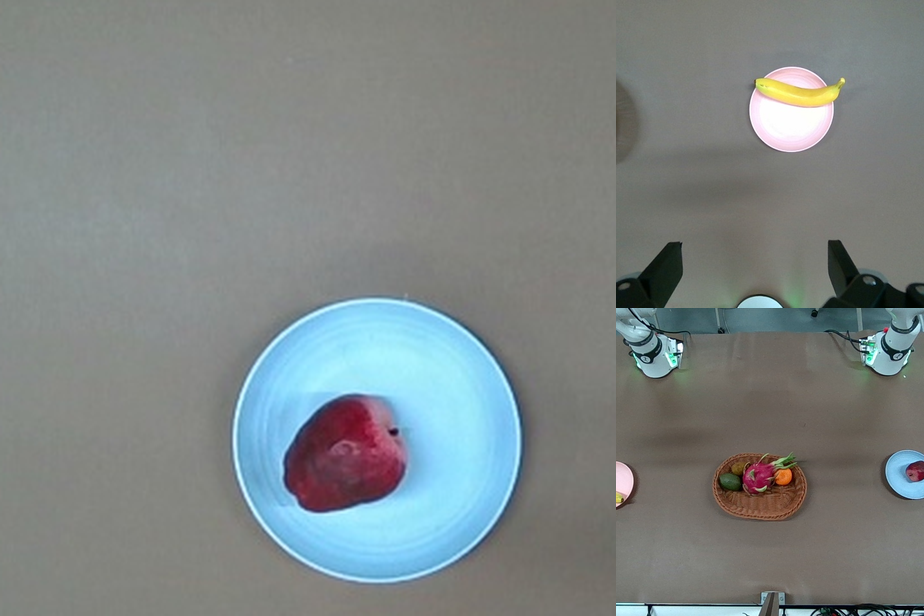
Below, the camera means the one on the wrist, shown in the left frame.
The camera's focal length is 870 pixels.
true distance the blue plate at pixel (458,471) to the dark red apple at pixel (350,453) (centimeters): 9
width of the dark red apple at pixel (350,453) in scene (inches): 3
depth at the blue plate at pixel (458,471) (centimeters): 62
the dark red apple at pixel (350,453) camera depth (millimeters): 558
